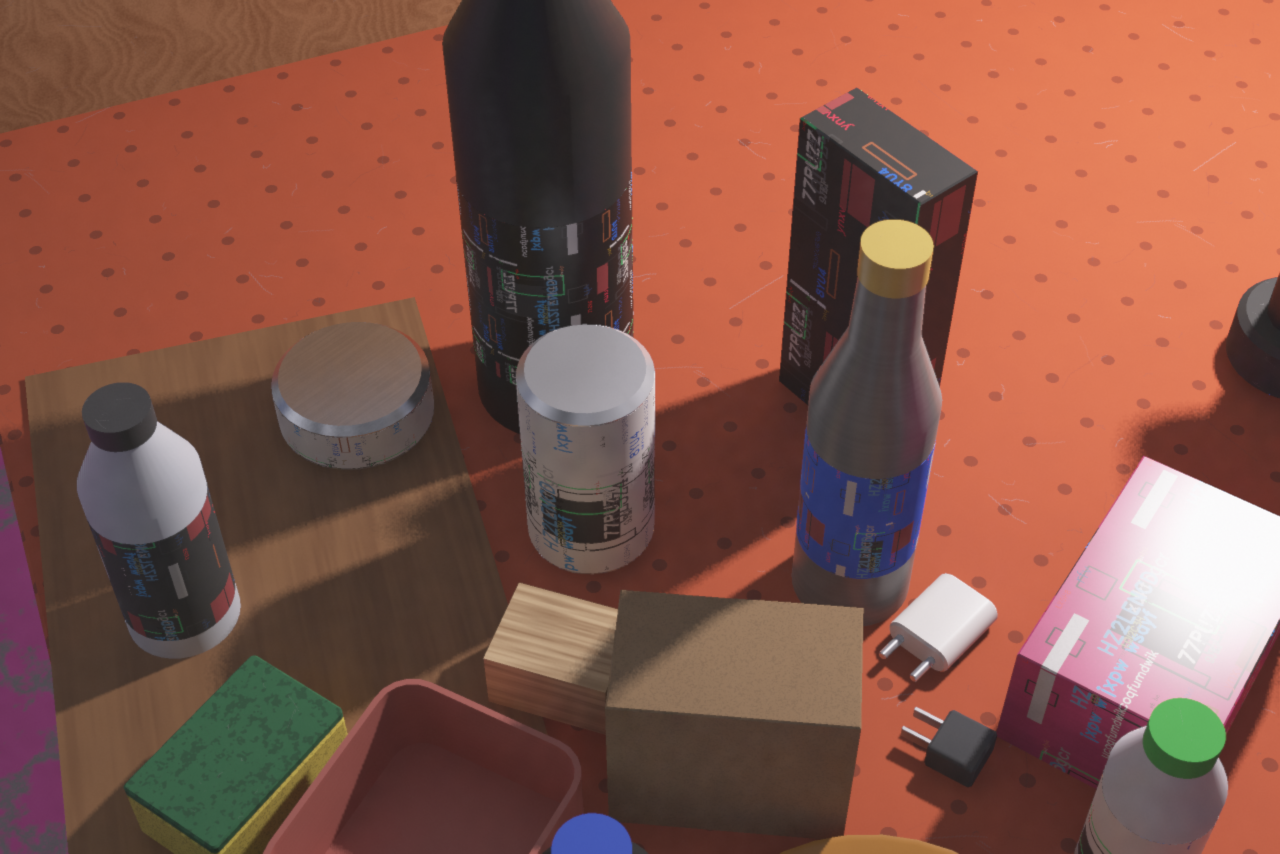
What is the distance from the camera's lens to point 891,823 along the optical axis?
821mm

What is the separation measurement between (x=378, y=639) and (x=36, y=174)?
43.8 cm

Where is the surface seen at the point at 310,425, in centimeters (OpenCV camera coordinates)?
(-17.3, -0.1, 93.8)

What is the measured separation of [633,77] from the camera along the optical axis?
119.2 cm

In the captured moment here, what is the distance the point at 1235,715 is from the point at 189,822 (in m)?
0.484

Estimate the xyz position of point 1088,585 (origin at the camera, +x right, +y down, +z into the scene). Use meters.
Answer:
(0.207, 0.073, 0.825)

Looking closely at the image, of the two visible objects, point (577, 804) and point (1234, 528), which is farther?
point (1234, 528)

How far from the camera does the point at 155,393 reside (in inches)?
39.33

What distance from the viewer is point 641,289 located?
1.057 metres

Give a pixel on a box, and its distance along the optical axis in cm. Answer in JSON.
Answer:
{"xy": [1148, 621], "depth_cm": 81.2}

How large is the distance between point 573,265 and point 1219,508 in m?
0.334

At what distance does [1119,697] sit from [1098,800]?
50mm

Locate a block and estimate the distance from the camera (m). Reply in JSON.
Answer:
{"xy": [553, 657], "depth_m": 0.836}

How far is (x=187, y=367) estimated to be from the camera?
3.321 feet

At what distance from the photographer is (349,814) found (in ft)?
2.676

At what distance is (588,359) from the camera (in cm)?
84.9

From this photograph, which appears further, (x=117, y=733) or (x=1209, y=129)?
(x=1209, y=129)

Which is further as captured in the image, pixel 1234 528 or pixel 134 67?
pixel 134 67

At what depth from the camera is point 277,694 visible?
2.688 feet
